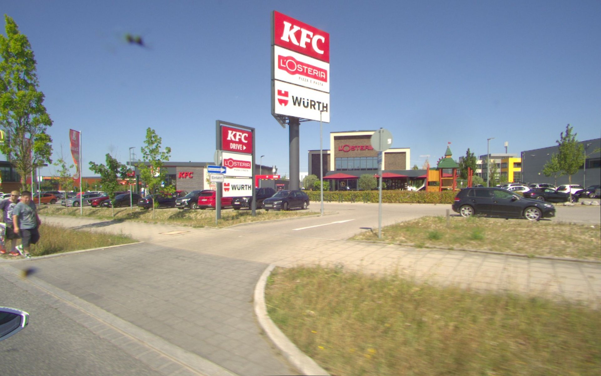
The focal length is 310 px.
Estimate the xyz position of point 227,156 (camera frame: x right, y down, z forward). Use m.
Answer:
(-3.46, -1.69, 14.41)

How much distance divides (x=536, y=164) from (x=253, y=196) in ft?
165

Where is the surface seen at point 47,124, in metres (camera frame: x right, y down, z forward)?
(-8.97, -2.35, 10.89)

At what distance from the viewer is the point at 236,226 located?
1192 cm

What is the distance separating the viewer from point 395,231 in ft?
31.6

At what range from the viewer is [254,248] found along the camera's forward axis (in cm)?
784

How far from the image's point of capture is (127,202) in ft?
114

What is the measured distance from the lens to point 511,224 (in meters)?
12.3

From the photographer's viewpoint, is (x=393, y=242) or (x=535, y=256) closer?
(x=535, y=256)

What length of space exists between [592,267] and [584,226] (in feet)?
30.1

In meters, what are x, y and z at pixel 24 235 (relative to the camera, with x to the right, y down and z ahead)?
(-6.48, 0.94, 7.21)

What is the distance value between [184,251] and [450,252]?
6252 mm

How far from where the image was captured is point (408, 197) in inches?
1098

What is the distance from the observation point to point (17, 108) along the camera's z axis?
10.3 meters

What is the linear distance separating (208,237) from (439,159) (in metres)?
25.4

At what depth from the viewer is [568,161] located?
912 inches

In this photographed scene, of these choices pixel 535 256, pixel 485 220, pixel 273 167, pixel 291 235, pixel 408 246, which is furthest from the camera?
pixel 273 167

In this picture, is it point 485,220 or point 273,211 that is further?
point 273,211

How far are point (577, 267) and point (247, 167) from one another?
12.9 meters

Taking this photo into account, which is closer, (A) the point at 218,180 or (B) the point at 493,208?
(A) the point at 218,180

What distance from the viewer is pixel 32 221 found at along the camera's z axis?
7119 millimetres

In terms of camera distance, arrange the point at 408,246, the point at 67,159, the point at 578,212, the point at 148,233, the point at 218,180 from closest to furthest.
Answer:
1. the point at 408,246
2. the point at 148,233
3. the point at 218,180
4. the point at 578,212
5. the point at 67,159

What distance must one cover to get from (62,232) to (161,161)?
38.1 ft
